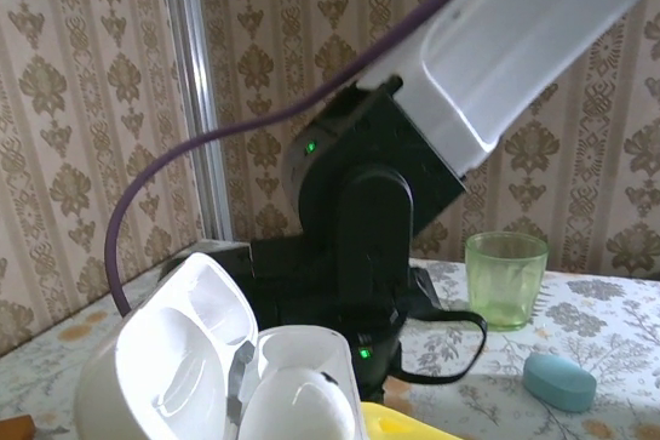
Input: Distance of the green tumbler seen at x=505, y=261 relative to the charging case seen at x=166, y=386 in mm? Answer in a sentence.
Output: Measured in 3D, the distance from the charging case seen at x=166, y=386 to the green tumbler seen at x=505, y=261 is 476 mm.
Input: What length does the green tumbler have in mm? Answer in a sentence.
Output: The estimate for the length of the green tumbler is 110 mm.
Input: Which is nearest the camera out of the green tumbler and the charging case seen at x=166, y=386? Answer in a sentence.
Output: Of the green tumbler and the charging case seen at x=166, y=386, nearest the camera position is the charging case.
